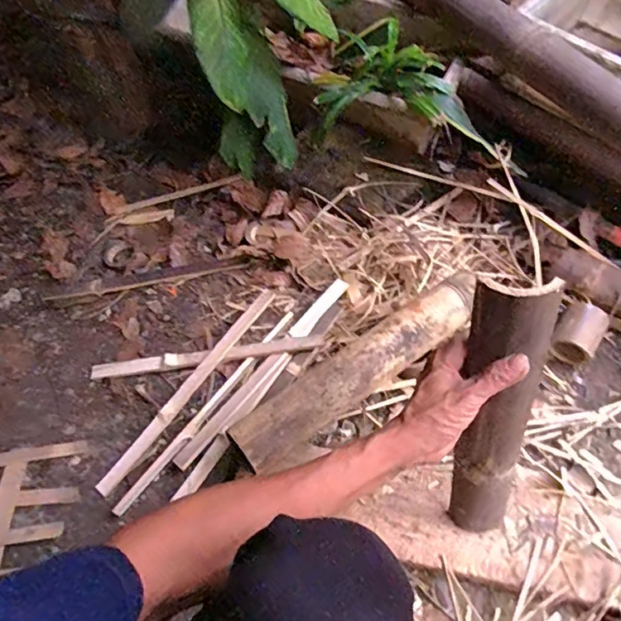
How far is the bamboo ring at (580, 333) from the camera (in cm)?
81.9
